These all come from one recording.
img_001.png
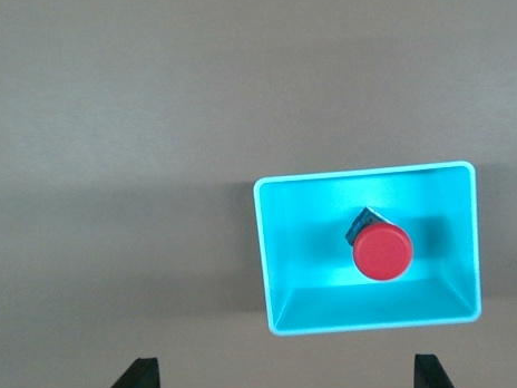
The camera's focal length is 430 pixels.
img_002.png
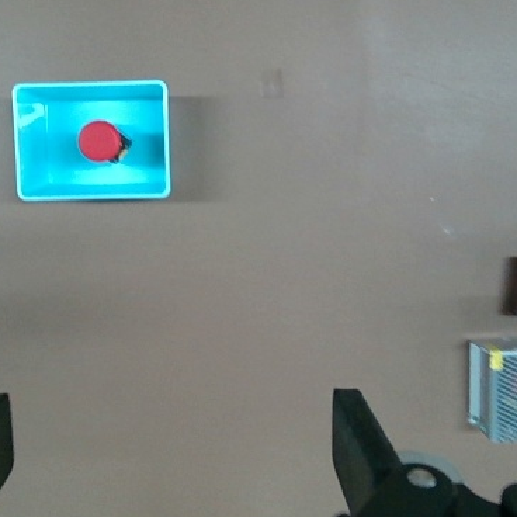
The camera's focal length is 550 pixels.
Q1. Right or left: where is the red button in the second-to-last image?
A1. Right.

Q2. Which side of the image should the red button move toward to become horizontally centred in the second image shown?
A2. Right.

